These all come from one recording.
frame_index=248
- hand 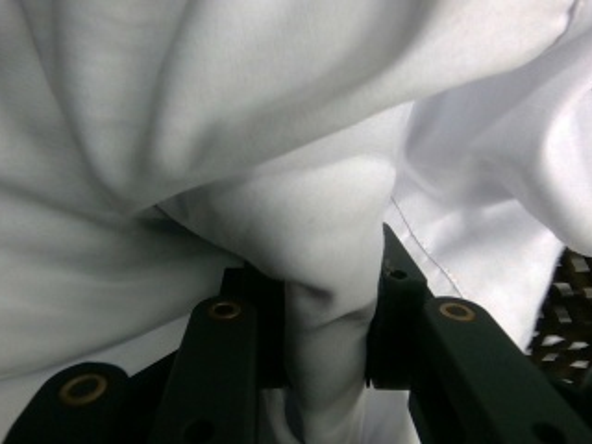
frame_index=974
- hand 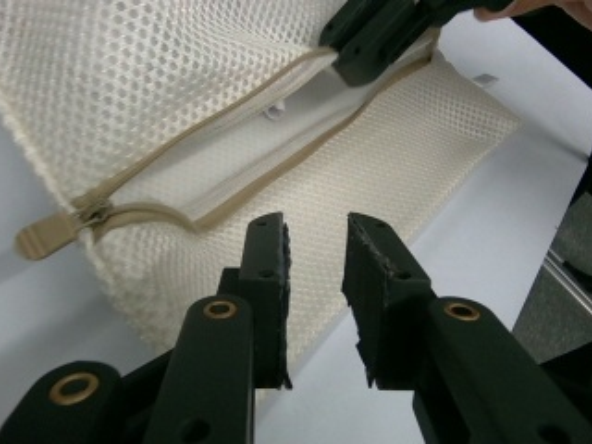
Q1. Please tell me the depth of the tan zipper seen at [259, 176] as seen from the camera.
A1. The tan zipper seen at [259, 176] sits about 0.201 m away.

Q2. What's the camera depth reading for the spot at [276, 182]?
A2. 0.205 m or so.

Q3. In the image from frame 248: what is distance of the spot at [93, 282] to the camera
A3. It's about 0.113 m away.

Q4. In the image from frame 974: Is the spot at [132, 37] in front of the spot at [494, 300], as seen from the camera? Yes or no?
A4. Yes

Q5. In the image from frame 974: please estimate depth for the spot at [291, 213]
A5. It's about 0.200 m away.

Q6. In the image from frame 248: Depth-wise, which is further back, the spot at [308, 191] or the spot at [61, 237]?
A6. The farther one is the spot at [61, 237].

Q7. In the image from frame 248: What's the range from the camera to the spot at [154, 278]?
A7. It's 0.120 m away.

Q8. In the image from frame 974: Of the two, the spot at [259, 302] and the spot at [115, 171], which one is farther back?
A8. the spot at [115, 171]

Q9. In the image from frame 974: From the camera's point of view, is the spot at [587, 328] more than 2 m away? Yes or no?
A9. No

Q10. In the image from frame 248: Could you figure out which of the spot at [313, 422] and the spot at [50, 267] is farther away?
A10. The spot at [50, 267] is further.

